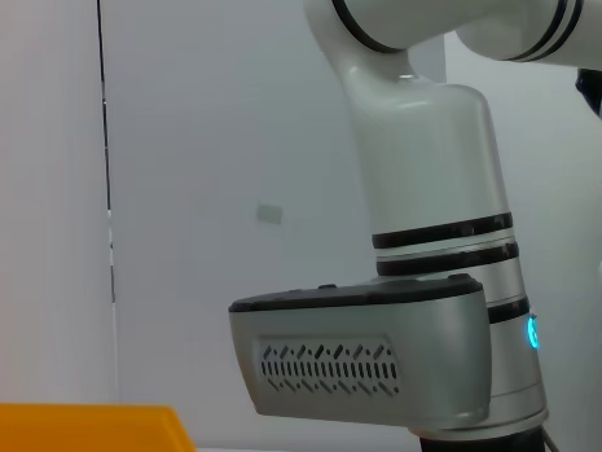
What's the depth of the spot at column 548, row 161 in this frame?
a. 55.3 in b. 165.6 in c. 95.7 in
c.
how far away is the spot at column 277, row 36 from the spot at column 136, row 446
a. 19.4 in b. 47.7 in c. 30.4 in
a.
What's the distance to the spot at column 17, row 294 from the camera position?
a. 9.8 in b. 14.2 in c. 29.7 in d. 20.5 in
c.
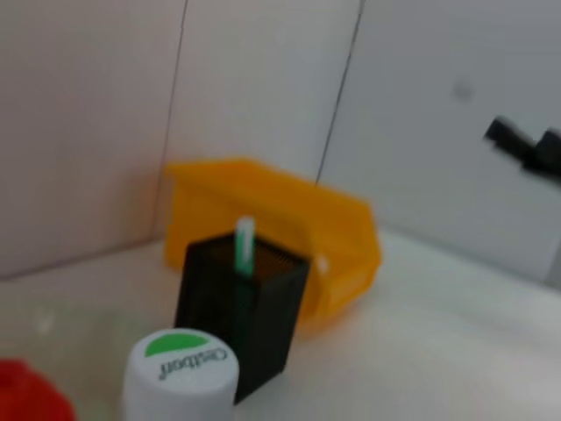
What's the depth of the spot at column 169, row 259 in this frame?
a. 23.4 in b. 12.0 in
a.
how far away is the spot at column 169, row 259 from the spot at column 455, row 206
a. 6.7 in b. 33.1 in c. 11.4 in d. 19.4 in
d.
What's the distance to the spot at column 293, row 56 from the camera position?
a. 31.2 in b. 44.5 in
a.
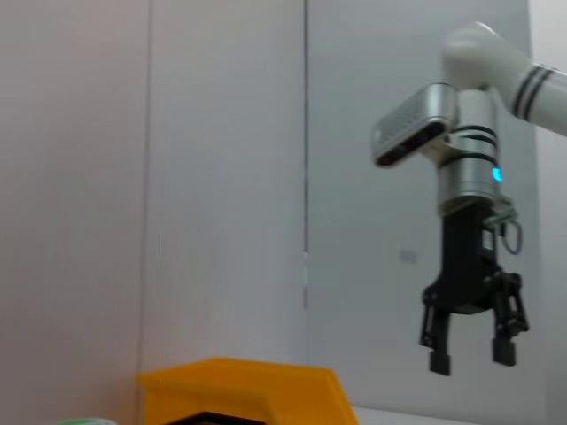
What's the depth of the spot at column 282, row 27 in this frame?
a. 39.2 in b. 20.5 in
a.
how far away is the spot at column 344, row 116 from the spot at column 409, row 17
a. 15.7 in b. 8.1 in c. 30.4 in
b.
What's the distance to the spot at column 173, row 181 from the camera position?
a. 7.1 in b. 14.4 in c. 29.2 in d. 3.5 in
c.
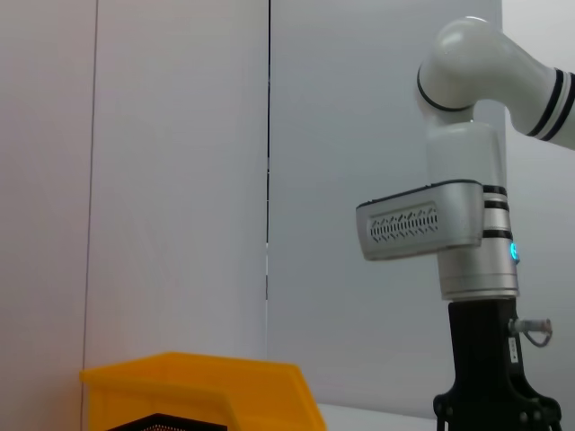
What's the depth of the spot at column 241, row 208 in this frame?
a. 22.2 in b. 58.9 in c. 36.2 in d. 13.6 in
c.
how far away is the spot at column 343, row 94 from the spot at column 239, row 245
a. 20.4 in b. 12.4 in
b.
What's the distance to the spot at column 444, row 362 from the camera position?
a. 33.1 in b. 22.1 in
a.
